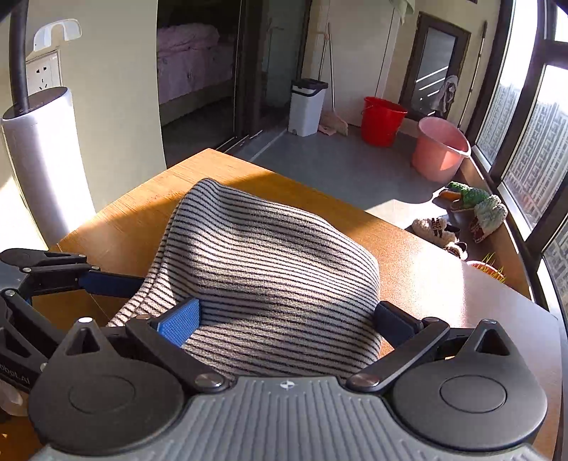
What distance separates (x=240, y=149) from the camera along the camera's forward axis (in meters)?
1.523

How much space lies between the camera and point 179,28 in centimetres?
118.9

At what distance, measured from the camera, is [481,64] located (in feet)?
4.311

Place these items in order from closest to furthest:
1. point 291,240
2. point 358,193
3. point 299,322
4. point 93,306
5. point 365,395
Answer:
point 365,395 < point 299,322 < point 291,240 < point 93,306 < point 358,193

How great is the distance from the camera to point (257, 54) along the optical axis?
3.883 feet

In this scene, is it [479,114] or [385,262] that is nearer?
[385,262]

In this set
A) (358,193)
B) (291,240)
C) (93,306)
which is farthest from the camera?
(358,193)

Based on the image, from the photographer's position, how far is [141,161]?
692 mm

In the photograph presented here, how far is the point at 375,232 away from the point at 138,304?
248 mm

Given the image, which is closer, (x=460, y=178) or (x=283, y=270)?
(x=283, y=270)

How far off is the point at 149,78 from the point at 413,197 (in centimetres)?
141.0

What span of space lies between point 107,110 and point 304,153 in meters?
1.268

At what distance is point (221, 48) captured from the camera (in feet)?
5.348

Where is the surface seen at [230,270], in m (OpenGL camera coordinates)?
(-0.033, -0.017, -0.145)

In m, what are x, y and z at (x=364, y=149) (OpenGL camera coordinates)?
(0.545, 0.664, -1.787)

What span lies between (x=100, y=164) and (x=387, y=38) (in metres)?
2.137

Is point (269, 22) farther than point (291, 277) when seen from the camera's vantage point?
Yes

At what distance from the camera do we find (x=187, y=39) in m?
1.304

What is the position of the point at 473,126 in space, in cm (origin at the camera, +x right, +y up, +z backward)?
(155.4, 96.4, -166.8)

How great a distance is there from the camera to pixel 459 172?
1649 mm

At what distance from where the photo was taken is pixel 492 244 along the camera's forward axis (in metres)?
1.063

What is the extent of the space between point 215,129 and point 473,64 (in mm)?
2121

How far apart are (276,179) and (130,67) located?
56.7 cm
